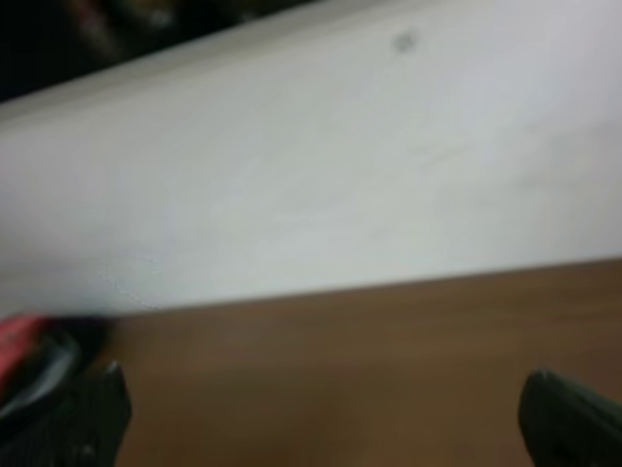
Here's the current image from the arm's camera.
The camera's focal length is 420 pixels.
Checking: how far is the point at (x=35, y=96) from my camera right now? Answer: 587 millimetres.
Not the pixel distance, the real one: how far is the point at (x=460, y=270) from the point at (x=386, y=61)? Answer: That's roughly 311 millimetres.
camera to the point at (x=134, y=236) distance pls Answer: Depth: 695 millimetres.
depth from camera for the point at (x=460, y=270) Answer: Around 605 millimetres.
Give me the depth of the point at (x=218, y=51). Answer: Looks like 502 millimetres.
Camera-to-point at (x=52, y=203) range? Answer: I'd say 688 millimetres.
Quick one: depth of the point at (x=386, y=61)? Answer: Roughly 470 millimetres.
